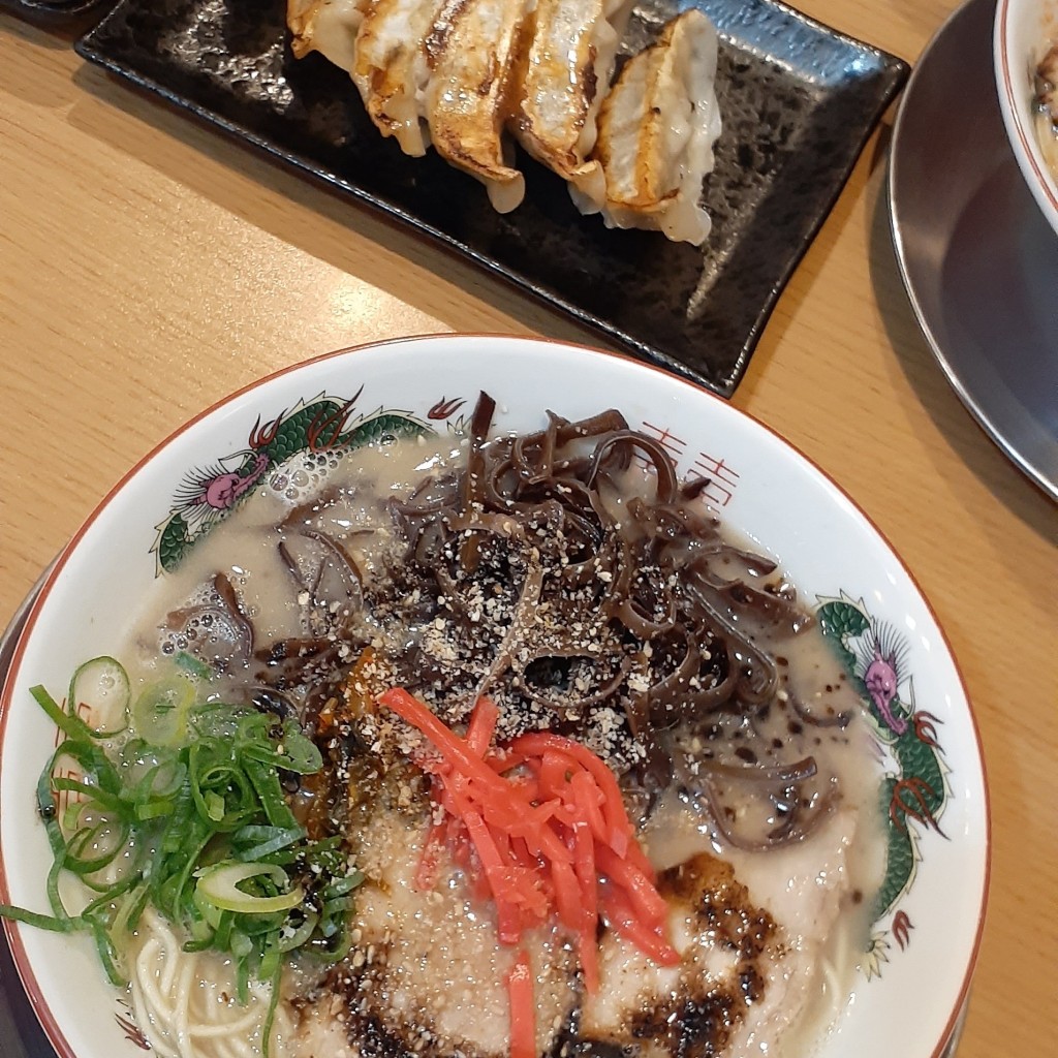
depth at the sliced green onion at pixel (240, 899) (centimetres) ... 30
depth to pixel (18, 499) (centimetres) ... 36
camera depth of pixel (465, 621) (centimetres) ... 33
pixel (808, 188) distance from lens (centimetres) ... 39
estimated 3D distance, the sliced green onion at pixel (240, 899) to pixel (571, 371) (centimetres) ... 13
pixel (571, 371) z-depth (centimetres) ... 33
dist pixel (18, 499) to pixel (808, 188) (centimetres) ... 22
